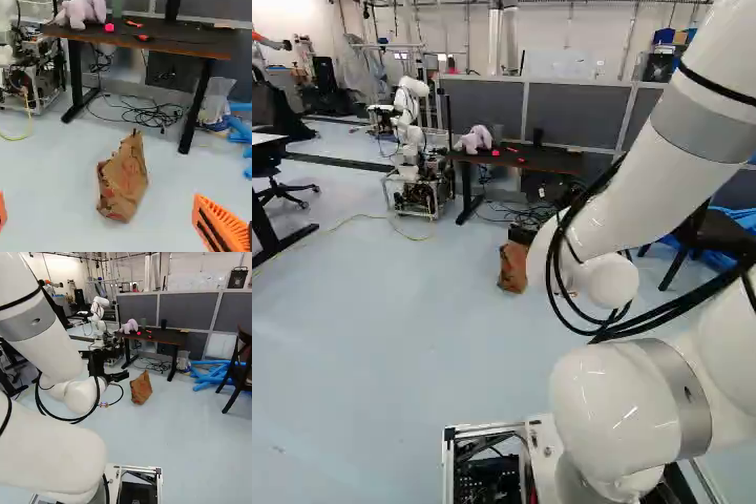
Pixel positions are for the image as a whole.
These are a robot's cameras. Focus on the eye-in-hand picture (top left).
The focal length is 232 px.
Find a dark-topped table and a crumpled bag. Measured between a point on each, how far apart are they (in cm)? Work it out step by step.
Dark-topped table: pixel (207, 43), depth ≈ 115.8 cm
Crumpled bag: pixel (123, 179), depth ≈ 107.3 cm
Difference across the image ≈ 80.1 cm
Depth difference = 115.8 - 107.3 = 8.5 cm
Distance = √(difference across the image² + depth difference²) = √(80.1² + 8.5²) = 80.5 cm
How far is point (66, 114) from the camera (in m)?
1.771
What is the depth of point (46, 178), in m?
1.328
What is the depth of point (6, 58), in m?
1.489
